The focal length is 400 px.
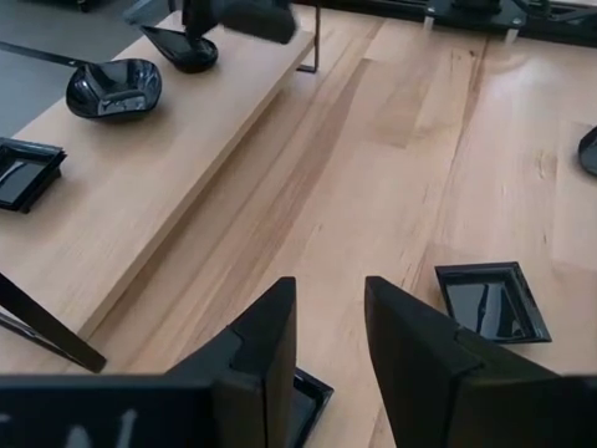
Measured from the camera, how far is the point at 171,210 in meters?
0.30

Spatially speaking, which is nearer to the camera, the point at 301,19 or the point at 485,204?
the point at 485,204

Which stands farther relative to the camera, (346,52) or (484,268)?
(346,52)

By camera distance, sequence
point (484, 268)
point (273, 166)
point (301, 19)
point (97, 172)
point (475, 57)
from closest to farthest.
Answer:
point (484, 268), point (97, 172), point (273, 166), point (475, 57), point (301, 19)

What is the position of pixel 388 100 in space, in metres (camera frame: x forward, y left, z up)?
(0.456, -0.102, 0.140)

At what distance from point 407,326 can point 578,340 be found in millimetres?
275

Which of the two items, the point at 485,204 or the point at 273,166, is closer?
the point at 485,204

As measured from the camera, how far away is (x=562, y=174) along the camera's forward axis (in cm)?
37.5

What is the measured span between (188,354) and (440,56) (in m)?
0.46

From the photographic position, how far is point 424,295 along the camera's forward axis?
30.2 cm

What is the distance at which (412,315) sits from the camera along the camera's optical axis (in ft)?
0.26

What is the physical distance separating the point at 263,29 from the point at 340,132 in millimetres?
174

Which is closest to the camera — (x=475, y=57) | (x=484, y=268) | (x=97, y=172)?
(x=484, y=268)

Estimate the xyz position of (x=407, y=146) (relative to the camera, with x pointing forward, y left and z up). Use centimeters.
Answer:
(40.7, -11.0, 7.8)

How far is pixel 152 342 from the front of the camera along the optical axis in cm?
28.6

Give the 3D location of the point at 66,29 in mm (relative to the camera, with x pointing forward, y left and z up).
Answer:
(2464, 1433, 1202)

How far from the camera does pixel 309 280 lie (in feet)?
1.03

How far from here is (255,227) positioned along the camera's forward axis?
349 mm

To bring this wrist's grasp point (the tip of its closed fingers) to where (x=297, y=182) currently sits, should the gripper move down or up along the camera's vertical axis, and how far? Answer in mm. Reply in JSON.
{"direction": "up", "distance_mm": 59}

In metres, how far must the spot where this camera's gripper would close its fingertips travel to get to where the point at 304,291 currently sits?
0.20

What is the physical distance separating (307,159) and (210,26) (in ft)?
0.48

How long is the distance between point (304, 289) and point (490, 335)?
0.14m

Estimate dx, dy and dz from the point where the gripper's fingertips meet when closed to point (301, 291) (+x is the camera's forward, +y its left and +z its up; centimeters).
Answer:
(19.9, 0.7, -3.2)

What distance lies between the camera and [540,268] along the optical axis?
0.31 meters

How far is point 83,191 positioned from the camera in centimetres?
31.9

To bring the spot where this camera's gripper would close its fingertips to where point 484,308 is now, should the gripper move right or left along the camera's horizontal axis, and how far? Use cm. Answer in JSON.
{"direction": "right", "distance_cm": 12.4}

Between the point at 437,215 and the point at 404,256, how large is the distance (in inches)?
2.16
